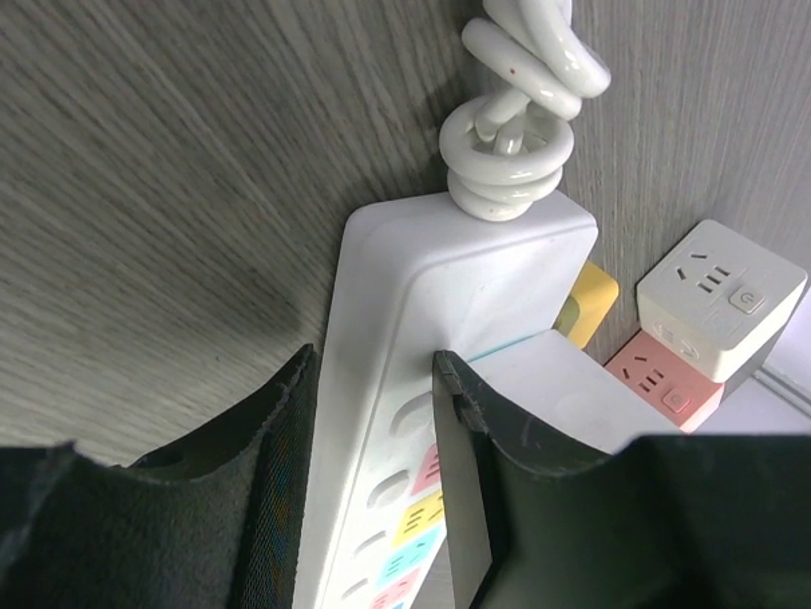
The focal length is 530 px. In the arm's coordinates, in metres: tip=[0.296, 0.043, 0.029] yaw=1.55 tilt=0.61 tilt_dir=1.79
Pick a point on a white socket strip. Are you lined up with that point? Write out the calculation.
White socket strip: at (723, 293)
Going straight down, the gripper lands at: (377, 355)
Offset right in the image ≈ 0.206 m
Offset up in the image ≈ -0.070 m (as if seen from straight overhead; perspective puts the point's pixel above the landing spot)
Image right, in the arm's axes = (cos(yaw), sin(yaw)) = (cos(1.55), sin(1.55)) = (0.021, 1.000)
Image up, in the arm's axes = (-sin(yaw), cos(yaw)) = (-1.000, 0.021)
Move = offset right × image right + offset up × image up = 0.206 × (0.021, 1.000) + (-0.070) × (-1.000, 0.021) = (0.074, 0.205) m
Target = tip + move = (0.296, 0.043) + (0.074, 0.205) = (0.370, 0.248) m
Distance to move = √(0.074² + 0.205²) = 0.218 m
Lined up (within 0.02 m)? 0.218 ≥ 0.02, so no
